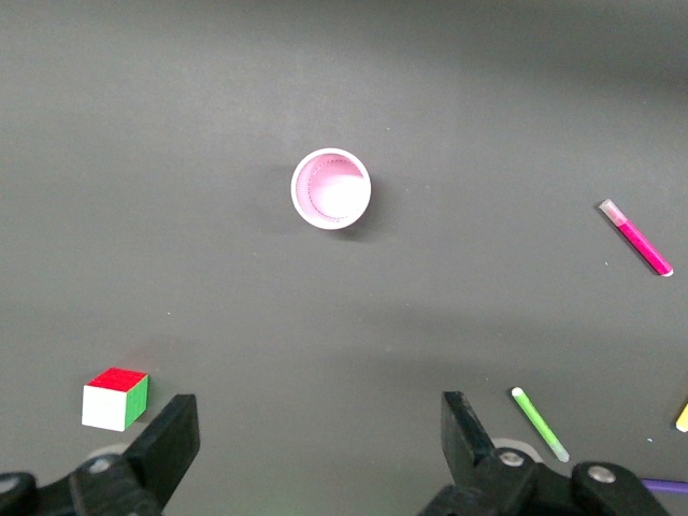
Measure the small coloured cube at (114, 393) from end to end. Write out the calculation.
Actual span ≈ 8.7 cm
Opposite edges: (111, 429), (118, 367)
Span in the image = √((118 − 111)² + (429 − 367)²) = 62 px
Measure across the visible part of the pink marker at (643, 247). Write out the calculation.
Actual span ≈ 13.3 cm
Opposite edges: (603, 202), (669, 276)
Span in the image = √((669 − 603)² + (276 − 202)²) = 99 px
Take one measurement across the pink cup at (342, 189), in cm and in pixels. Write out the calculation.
Actual span ≈ 9.1 cm
Opposite edges: (290, 189), (371, 189)
Span in the image = 371 − 290 = 81 px
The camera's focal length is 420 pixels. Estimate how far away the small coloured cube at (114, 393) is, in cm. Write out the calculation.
Distance from the camera = focal length × actual span / span in the image = 420 × 8.7 / 62 = 58.9 cm
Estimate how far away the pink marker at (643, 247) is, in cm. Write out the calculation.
Distance from the camera = focal length × actual span / span in the image = 420 × 13.3 / 99 = 56.4 cm
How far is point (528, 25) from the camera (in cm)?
51.9
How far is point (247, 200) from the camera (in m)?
0.572
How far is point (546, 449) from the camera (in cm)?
60.6
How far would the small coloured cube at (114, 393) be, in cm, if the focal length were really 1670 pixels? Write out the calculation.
Distance from the camera = focal length × actual span / span in the image = 1670 × 8.7 / 62 = 234.3 cm
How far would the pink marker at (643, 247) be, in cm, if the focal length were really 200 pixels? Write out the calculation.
Distance from the camera = focal length × actual span / span in the image = 200 × 13.3 / 99 = 26.9 cm
